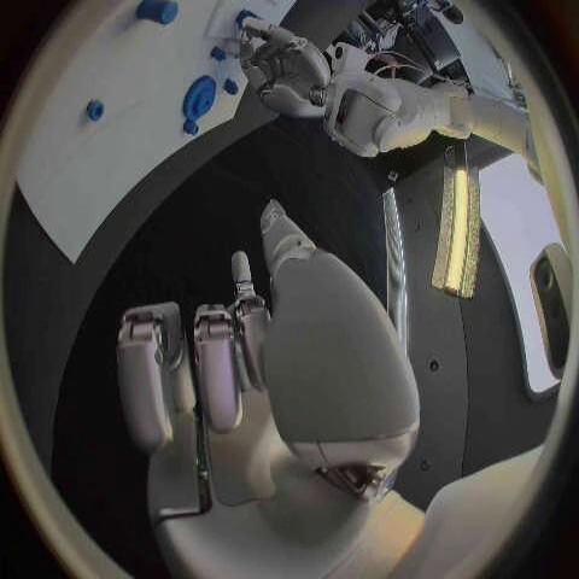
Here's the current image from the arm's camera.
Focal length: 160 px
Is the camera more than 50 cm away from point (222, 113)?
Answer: Nope.
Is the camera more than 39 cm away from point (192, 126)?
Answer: Nope.
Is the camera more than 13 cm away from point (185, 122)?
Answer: Yep.
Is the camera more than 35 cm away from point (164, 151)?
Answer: Nope.
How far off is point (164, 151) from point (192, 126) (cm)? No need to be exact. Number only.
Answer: 6
